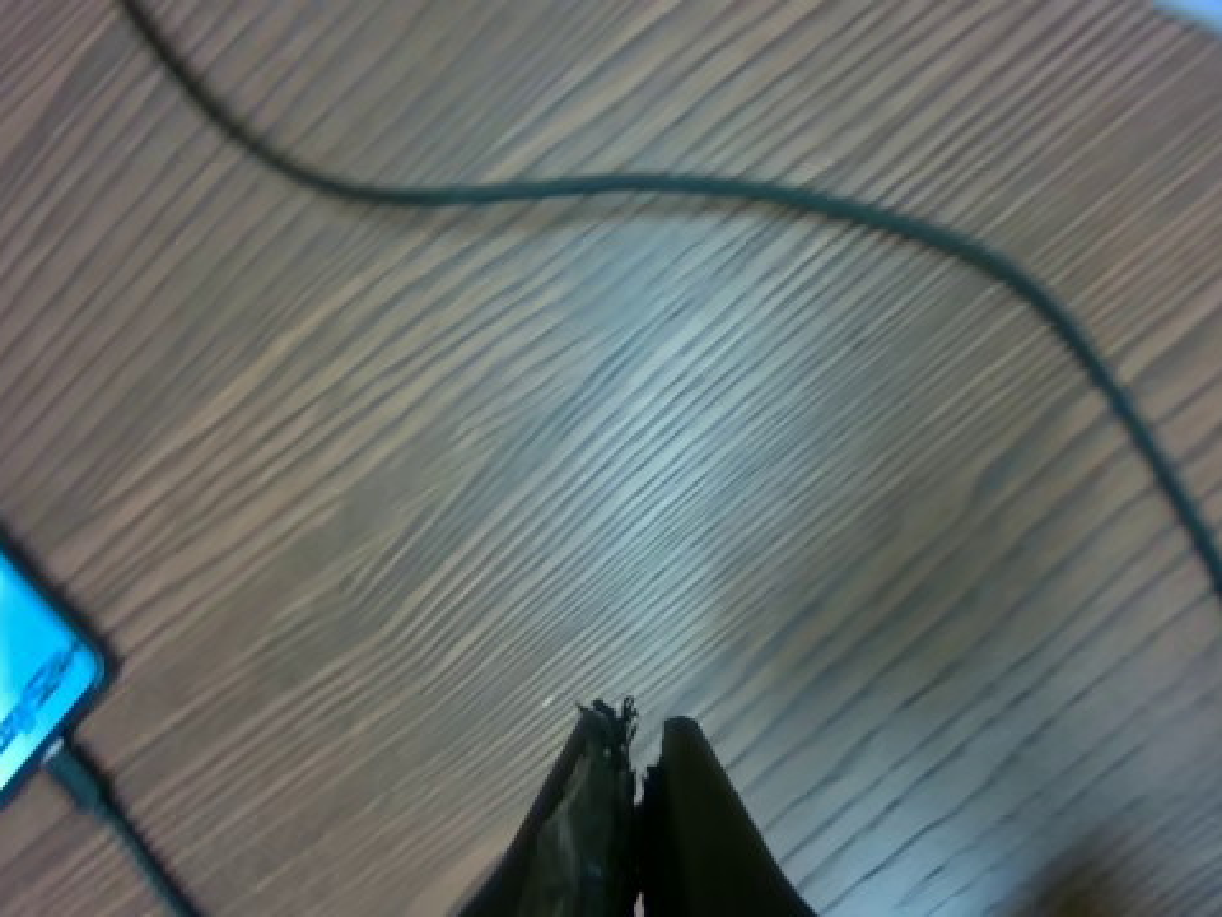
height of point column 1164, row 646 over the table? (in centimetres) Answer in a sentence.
Measured up from the table, point column 1164, row 646 is at 0.0 cm.
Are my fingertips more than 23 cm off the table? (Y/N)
N
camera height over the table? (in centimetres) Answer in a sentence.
The camera is 24.5 cm above the table.
